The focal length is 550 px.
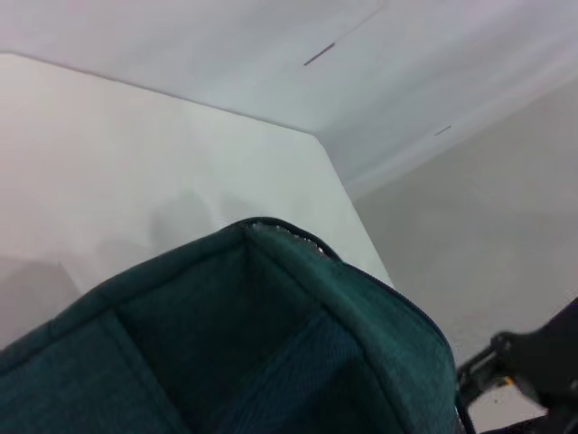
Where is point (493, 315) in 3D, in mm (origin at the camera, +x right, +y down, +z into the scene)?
(585, 267, 1547)

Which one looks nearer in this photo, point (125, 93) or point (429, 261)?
point (125, 93)

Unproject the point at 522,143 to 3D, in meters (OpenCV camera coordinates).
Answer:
(0.623, -0.199, 1.448)

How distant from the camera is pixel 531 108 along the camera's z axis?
4.683ft

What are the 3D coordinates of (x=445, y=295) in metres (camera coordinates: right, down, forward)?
(0.462, 0.216, 1.576)

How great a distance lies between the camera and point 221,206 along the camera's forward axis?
0.56 metres

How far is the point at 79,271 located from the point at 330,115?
0.55 metres

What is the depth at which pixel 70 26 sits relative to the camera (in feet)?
1.32

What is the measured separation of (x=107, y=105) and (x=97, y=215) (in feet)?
0.39

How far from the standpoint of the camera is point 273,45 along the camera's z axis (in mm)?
558

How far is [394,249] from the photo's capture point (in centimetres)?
160.5

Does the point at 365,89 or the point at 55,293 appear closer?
the point at 55,293

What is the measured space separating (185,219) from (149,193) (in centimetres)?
4.3

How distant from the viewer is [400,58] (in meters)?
0.74

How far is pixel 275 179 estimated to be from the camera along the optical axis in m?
0.69

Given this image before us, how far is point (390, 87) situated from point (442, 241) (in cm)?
81.7

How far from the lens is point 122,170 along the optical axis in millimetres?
454

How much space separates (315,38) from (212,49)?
0.407 ft

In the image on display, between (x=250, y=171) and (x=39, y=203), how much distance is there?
309 mm

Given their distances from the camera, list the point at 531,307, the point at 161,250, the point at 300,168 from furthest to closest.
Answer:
the point at 531,307 > the point at 300,168 > the point at 161,250

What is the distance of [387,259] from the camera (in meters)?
1.61

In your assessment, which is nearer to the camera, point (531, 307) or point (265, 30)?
point (265, 30)

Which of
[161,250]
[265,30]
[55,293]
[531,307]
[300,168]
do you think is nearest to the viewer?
[55,293]
